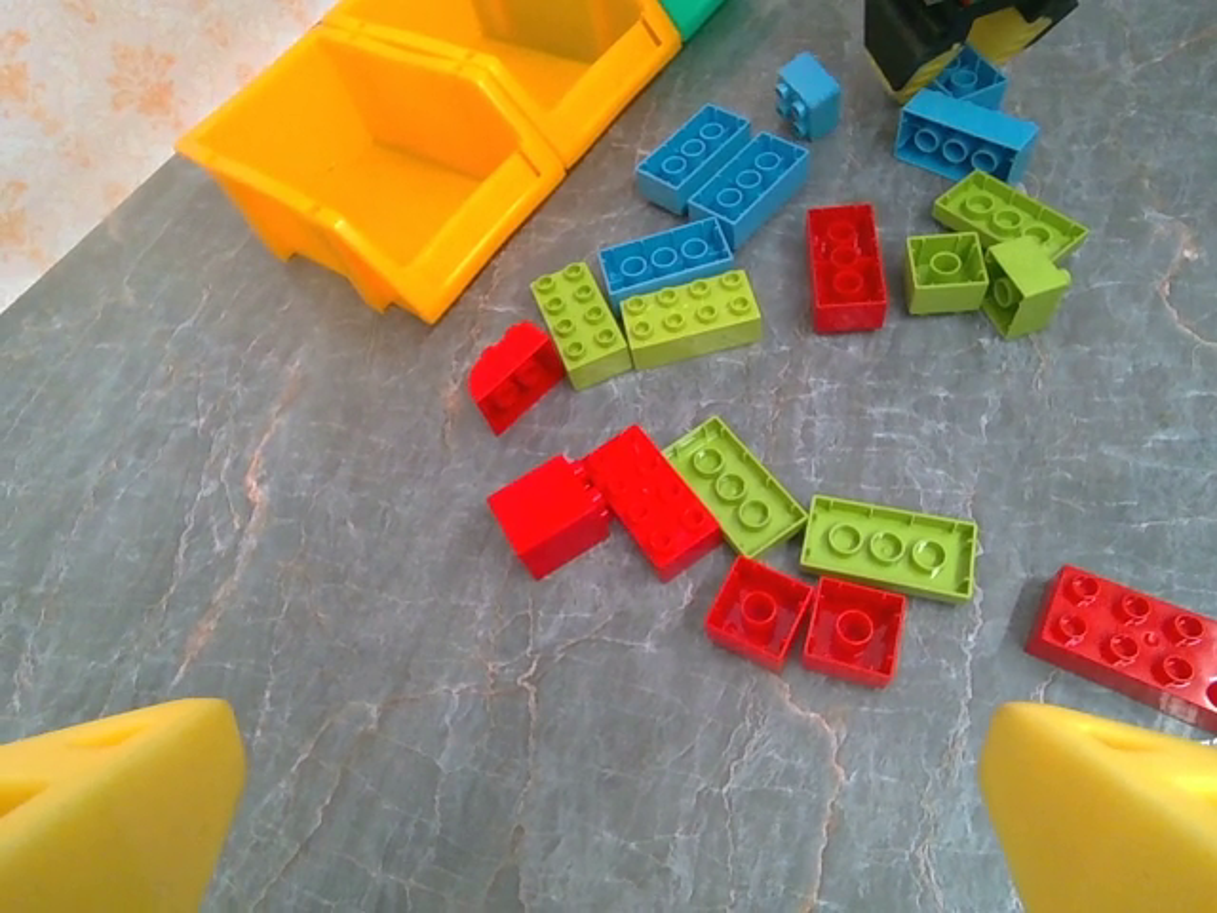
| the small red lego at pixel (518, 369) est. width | 1.8 inches |
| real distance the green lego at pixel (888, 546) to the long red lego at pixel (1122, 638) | 3.3 inches |
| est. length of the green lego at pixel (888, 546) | 2.5 inches |
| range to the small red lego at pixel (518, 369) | 13.9 inches |
